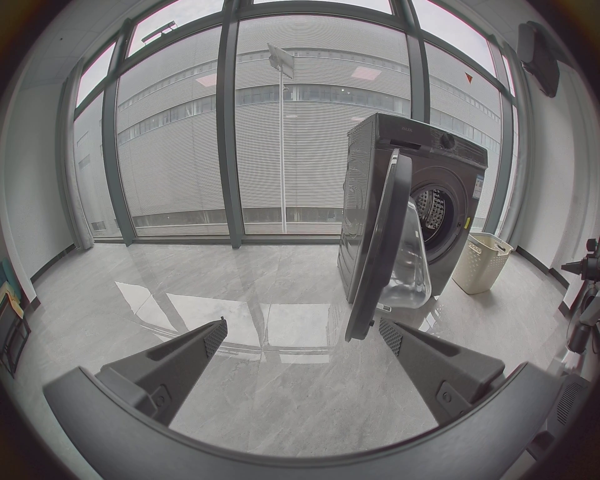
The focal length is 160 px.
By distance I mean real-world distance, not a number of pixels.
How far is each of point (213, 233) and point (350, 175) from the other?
4.212ft

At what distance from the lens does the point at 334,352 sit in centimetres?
55.7

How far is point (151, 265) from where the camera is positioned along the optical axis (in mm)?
1045

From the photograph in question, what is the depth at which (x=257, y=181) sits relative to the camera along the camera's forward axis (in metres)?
1.231

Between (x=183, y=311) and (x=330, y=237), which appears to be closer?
(x=183, y=311)

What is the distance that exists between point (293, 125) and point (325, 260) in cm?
102.0

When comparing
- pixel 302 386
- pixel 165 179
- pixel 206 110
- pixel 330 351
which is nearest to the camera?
pixel 302 386

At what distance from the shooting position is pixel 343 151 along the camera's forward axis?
112.3 cm

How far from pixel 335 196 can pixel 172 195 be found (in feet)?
4.836

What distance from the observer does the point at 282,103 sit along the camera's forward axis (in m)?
0.967

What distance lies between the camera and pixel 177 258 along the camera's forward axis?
1.156m

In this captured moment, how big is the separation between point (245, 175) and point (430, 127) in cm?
120.7

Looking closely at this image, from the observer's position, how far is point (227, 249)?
1.306 m

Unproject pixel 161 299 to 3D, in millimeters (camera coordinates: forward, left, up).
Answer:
(747, 824, -360)

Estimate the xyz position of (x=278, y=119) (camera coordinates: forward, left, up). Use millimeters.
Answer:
(1023, 152, 878)

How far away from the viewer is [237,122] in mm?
1023

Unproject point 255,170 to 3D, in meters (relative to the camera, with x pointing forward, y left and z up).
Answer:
(1.192, 0.349, 0.542)

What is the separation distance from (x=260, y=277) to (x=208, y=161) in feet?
3.295

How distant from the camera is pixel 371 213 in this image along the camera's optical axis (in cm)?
55.5

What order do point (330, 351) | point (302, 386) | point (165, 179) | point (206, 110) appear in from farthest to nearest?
point (165, 179) → point (206, 110) → point (330, 351) → point (302, 386)

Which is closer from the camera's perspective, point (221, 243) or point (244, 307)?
point (244, 307)

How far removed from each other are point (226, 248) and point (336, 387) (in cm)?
124.1
